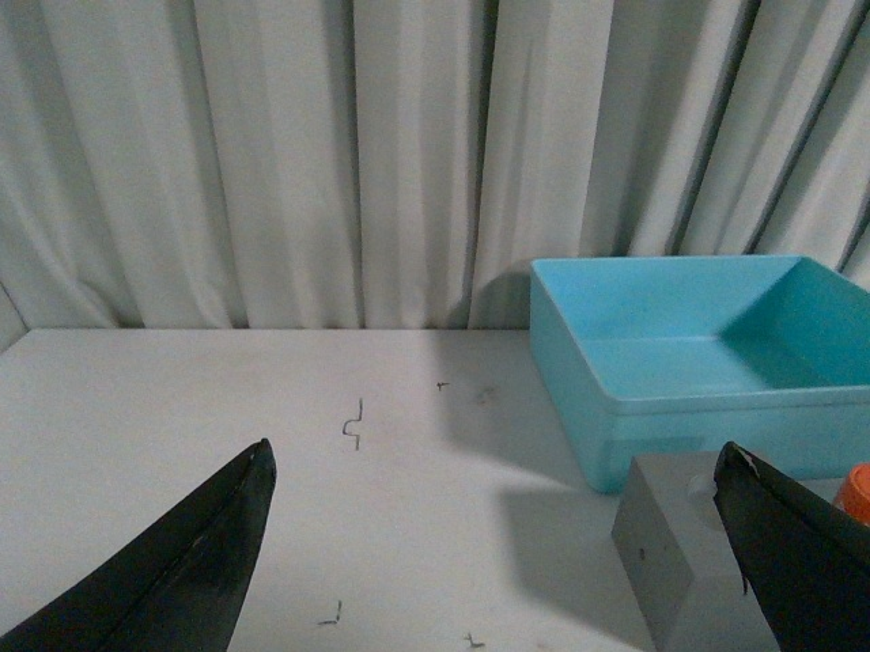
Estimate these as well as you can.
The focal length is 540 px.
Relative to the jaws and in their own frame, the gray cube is 4.9 in right, 7.1 in down and 5.1 in forward.
